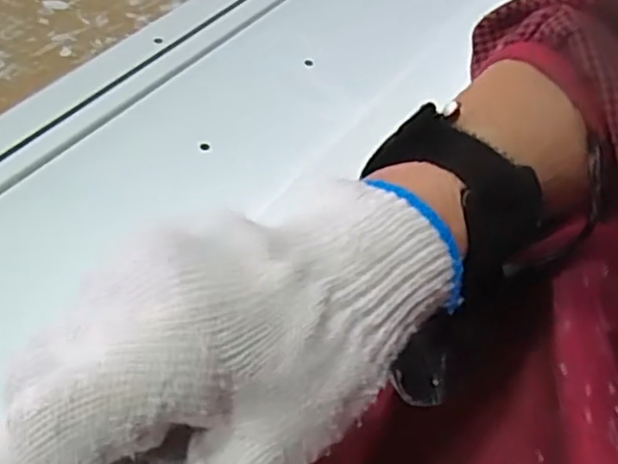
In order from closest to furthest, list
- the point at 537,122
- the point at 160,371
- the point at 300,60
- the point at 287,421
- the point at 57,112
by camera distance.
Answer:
1. the point at 160,371
2. the point at 287,421
3. the point at 537,122
4. the point at 57,112
5. the point at 300,60

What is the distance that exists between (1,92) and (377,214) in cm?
24.8

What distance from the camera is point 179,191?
32.3 centimetres

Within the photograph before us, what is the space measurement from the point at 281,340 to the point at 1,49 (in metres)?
0.302

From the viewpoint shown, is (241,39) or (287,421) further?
(241,39)

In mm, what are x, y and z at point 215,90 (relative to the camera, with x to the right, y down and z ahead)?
(-52, -77, 368)

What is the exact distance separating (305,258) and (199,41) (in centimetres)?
24.3

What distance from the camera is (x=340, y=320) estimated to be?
180 mm

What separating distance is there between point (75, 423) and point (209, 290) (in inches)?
1.62

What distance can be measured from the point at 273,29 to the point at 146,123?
0.116 metres

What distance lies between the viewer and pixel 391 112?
1.235 feet

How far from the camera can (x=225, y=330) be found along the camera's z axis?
156mm

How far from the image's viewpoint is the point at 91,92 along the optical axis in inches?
13.51

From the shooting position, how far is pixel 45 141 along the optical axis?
317 millimetres

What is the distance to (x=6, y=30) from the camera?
388mm

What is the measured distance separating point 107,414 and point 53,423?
0.011 meters

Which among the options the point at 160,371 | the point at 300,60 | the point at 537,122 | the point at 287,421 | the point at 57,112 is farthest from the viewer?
the point at 300,60

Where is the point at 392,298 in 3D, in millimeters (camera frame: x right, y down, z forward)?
(23, 18, 194)

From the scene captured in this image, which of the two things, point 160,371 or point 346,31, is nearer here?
point 160,371

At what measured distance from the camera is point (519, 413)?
0.346m

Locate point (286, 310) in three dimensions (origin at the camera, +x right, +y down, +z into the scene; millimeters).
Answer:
(-6, 19, 167)

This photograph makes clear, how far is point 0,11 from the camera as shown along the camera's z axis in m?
0.399

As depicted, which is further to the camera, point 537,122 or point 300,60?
point 300,60
